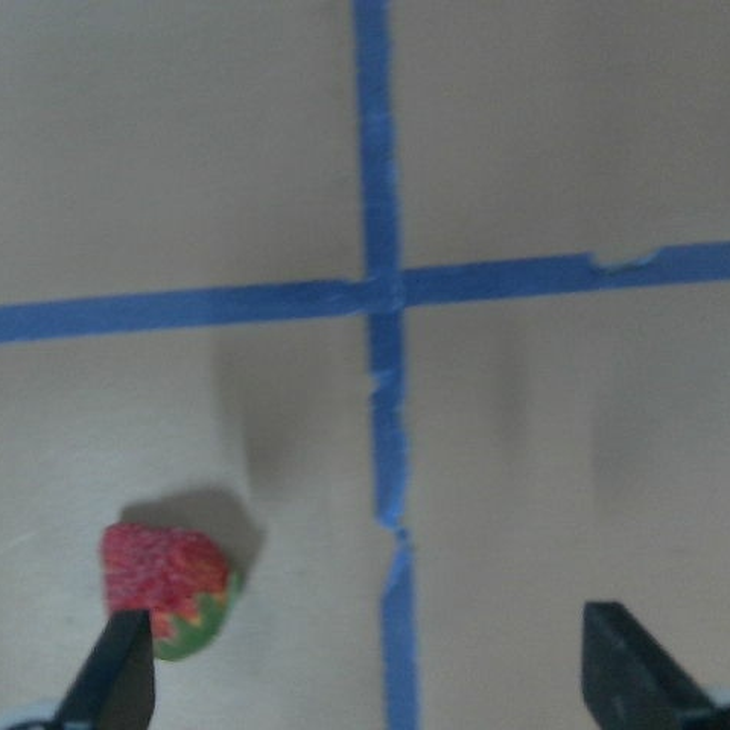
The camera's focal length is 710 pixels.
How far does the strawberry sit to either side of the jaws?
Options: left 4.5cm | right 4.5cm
left 4.5cm
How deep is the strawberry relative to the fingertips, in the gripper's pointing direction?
0.8cm
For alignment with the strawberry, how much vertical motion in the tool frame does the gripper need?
Up 0.8cm
